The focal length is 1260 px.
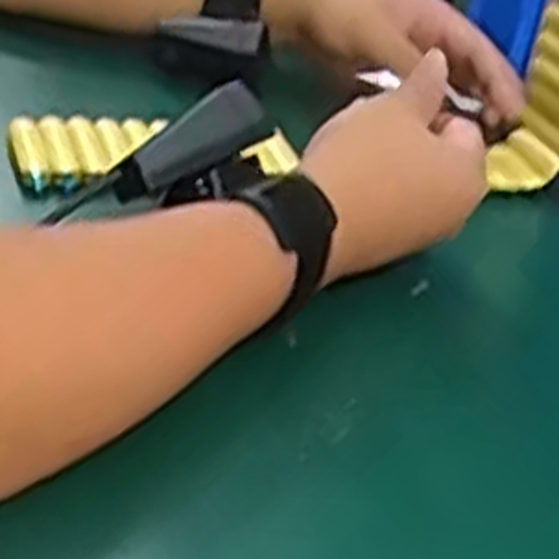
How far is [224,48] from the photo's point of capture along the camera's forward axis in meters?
0.781

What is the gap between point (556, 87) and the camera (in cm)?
78.6

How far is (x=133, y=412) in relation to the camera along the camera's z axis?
48.5 centimetres

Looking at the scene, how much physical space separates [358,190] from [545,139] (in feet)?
0.856

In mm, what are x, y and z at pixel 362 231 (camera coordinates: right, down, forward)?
(37, -21, 557)

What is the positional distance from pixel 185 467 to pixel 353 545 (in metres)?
0.073

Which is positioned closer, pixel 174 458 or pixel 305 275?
pixel 174 458

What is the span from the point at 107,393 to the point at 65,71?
378 millimetres

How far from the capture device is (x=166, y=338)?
480mm

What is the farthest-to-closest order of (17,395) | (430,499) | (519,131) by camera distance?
(519,131) > (430,499) > (17,395)

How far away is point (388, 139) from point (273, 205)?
75mm

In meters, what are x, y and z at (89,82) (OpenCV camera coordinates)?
(-0.119, -0.123, 0.802)

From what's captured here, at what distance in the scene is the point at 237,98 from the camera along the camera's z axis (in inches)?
22.20

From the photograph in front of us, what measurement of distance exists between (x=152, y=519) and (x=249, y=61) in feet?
1.335

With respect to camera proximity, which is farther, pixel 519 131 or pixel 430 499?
pixel 519 131

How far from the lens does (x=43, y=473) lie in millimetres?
459

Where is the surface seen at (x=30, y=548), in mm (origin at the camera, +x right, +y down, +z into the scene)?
(-88, 95, 443)

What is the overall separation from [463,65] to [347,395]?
314 mm

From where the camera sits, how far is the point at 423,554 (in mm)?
461

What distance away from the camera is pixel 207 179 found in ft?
1.798

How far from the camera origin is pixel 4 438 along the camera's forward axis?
437mm

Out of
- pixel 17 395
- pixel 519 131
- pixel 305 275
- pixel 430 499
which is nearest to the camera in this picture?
pixel 17 395

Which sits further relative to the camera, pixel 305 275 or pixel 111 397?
pixel 305 275
